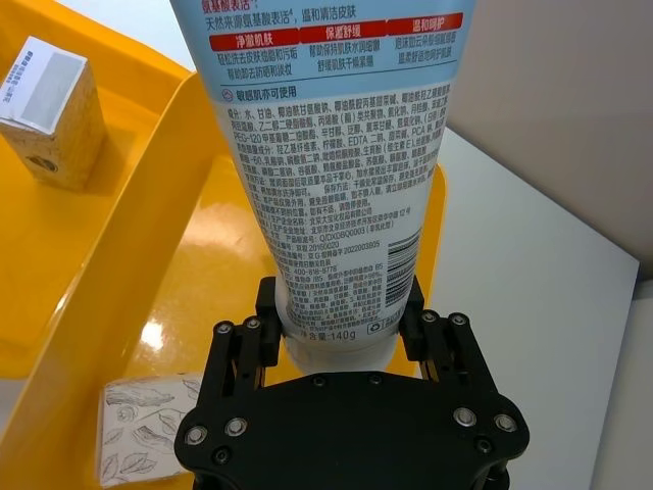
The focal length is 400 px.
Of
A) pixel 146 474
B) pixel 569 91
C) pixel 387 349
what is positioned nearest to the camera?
pixel 387 349

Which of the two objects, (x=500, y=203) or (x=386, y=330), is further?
(x=500, y=203)

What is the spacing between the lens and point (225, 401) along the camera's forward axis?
11.6 cm

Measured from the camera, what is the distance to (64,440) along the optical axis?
0.794ft

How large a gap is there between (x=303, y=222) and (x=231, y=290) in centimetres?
23.7

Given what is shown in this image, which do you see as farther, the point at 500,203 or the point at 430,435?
the point at 500,203

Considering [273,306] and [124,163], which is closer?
[273,306]

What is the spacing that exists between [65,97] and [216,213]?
0.134 metres

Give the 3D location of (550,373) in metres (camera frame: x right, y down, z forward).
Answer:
(0.226, 0.132, 0.404)

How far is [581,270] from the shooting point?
44.6 centimetres

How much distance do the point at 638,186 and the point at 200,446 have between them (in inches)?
19.06

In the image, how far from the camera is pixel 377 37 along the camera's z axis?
78mm

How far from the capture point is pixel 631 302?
1.506 ft

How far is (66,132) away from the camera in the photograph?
9.94 inches

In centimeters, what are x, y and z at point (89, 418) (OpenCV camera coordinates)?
(-15.9, 11.6, 26.4)

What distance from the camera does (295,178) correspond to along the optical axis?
3.83 inches

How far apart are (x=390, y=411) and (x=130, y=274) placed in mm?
216

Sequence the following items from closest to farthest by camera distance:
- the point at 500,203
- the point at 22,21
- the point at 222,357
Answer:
the point at 222,357 < the point at 22,21 < the point at 500,203

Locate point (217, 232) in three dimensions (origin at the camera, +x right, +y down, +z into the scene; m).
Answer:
(-0.093, -0.010, 0.336)

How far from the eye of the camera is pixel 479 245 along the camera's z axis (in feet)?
1.358

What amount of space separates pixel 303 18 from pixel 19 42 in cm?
36.7

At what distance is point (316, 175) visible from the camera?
0.319 feet

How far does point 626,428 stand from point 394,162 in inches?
18.85
